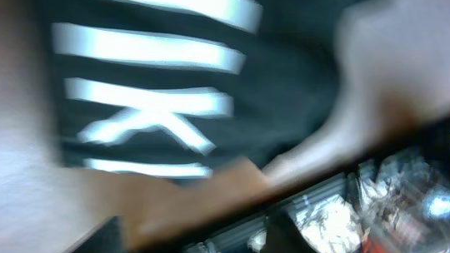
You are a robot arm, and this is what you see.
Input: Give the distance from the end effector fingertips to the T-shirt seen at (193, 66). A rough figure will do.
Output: About 15 centimeters.
